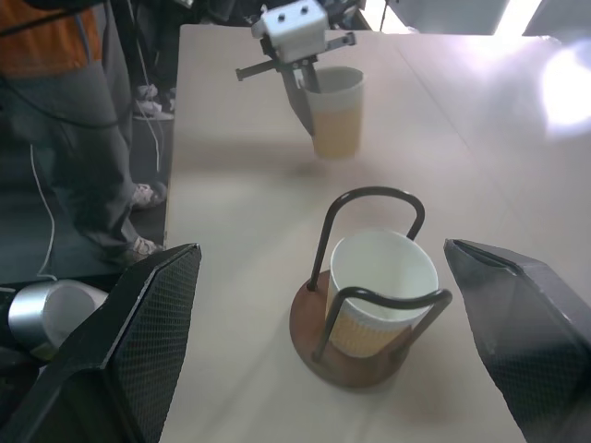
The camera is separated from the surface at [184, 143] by 45.3 centimetres.
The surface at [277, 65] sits 33.0 centimetres from the camera.
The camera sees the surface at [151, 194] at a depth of 135.9 centimetres.
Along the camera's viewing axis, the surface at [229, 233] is 37.0 centimetres out.
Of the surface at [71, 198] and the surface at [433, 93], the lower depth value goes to the surface at [433, 93].
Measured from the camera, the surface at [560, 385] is 6.3 centimetres away.
